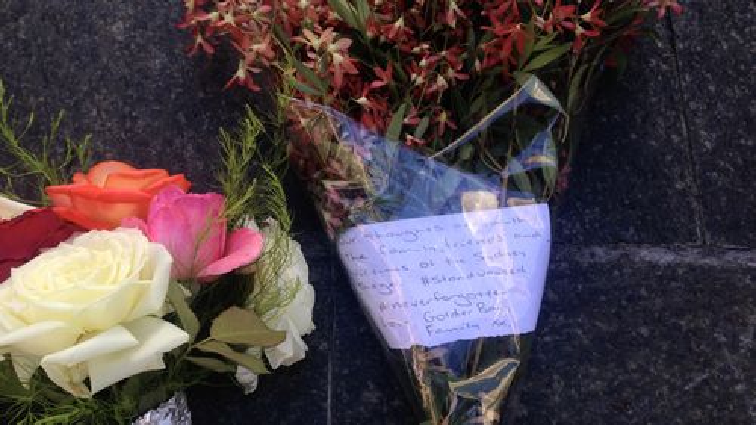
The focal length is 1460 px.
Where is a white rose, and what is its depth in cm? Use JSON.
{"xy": [292, 310], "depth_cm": 98.7}
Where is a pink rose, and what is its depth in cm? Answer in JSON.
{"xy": [197, 235], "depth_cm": 92.6}
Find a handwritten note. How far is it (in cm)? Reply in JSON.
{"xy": [451, 274], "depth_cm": 96.5}
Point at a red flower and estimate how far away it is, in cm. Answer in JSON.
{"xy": [111, 194], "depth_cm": 93.0}
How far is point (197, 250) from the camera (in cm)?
92.5
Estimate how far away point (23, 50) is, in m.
1.12
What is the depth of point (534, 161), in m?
0.97
